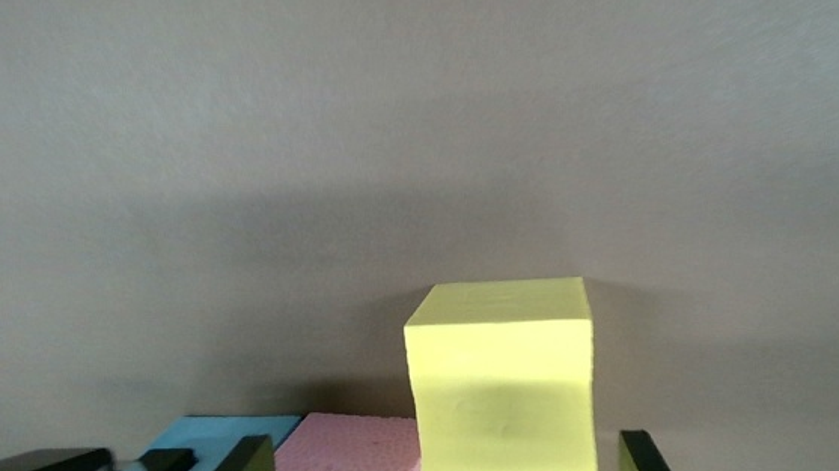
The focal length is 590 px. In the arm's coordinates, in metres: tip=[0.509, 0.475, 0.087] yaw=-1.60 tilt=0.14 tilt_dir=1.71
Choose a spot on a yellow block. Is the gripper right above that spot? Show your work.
Yellow block: pixel (500, 349)
Where the gripper would land: (463, 401)
Error right in the image: about 0.012 m
Error up in the image: about 0.017 m
Image right, in the arm's axes = (cos(yaw), sin(yaw)) = (cos(-1.60), sin(-1.60)) = (-0.029, -1.000)
Image up, in the arm's axes = (-sin(yaw), cos(yaw)) = (1.000, -0.029)
Move = error right * image right + error up * image up = 0.012 * (-0.029, -1.000) + 0.017 * (1.000, -0.029) = (0.017, -0.012) m
New position = tip + move = (0.509, 0.475) + (0.017, -0.012) = (0.526, 0.463) m
Length of the move = sqrt(0.017^2 + (-0.012)^2) = 0.021 m
Lined up (within 0.02 m)? 0.021 >= 0.02, so no
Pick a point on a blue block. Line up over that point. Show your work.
Blue block: pixel (213, 438)
Where the gripper would land: (463, 401)
Error right in the image: about -0.115 m
Error up in the image: about -0.039 m
Image right, in the arm's axes = (cos(yaw), sin(yaw)) = (cos(-1.60), sin(-1.60)) = (-0.029, -1.000)
Image up, in the arm's axes = (-sin(yaw), cos(yaw)) = (1.000, -0.029)
Move = error right * image right + error up * image up = -0.115 * (-0.029, -1.000) + (-0.039) * (1.000, -0.029) = (-0.036, 0.116) m
New position = tip + move = (0.509, 0.475) + (-0.036, 0.116) = (0.473, 0.591) m
Length of the move = sqrt((-0.036)^2 + 0.116^2) = 0.121 m
Lined up before the move (within 0.02 m)? 0.121 >= 0.02, so no
